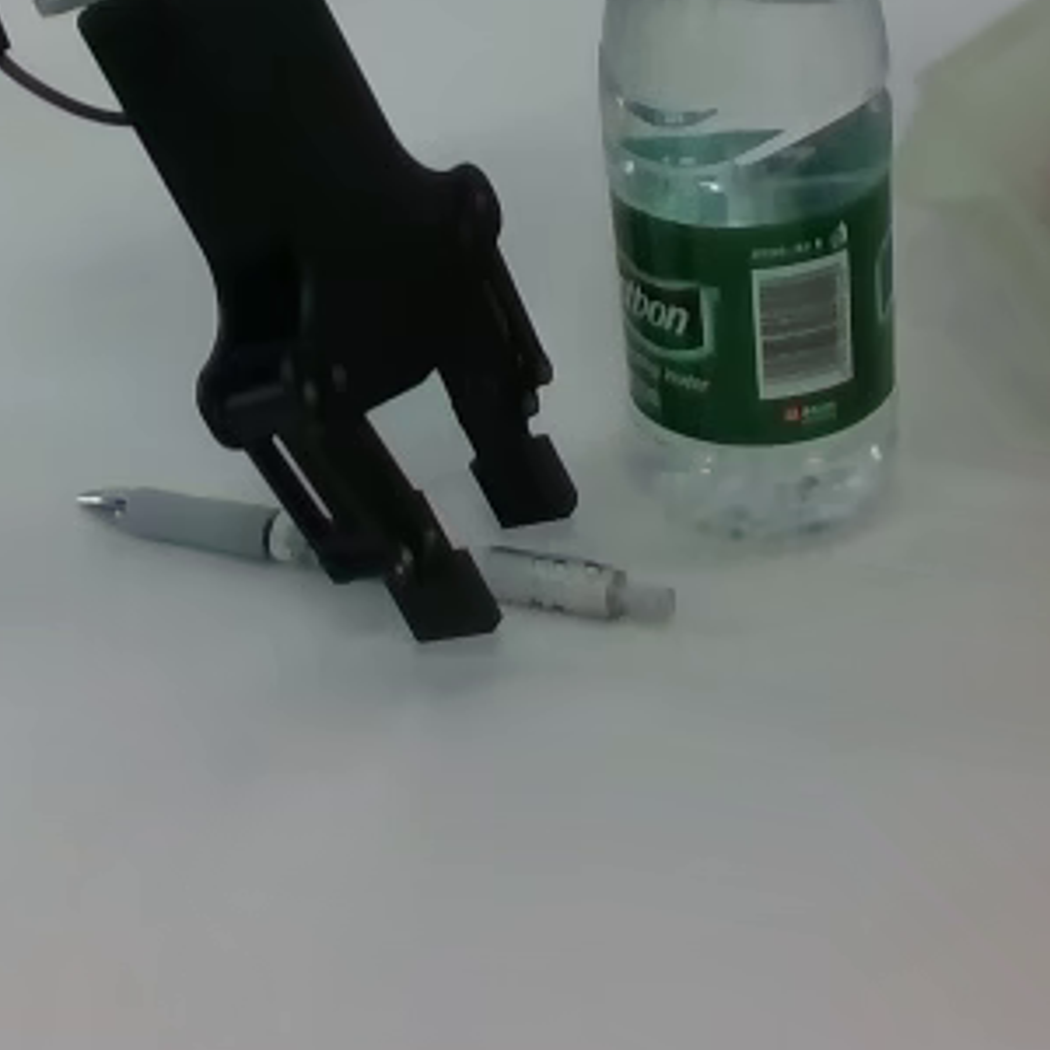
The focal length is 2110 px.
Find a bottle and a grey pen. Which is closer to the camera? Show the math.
Bottle: at (743, 54), depth ≈ 41.6 cm
Grey pen: at (183, 523), depth ≈ 50.6 cm
Compare the depths: 41.6 < 50.6
Answer: bottle
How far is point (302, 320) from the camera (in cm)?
39.6
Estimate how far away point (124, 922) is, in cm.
39.6
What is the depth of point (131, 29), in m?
0.389
